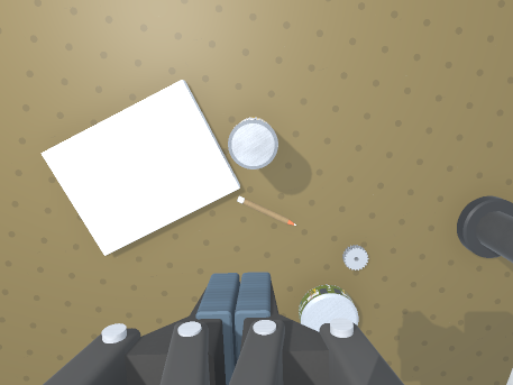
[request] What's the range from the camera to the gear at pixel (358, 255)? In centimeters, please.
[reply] ~53.7 centimeters
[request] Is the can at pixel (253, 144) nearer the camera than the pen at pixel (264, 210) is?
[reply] Yes
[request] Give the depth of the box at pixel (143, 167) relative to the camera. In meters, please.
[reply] ~0.496 meters
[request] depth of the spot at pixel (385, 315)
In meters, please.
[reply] ~0.572 meters
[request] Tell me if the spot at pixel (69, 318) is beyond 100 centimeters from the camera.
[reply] No
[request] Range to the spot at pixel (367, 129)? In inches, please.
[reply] ~20.0 inches
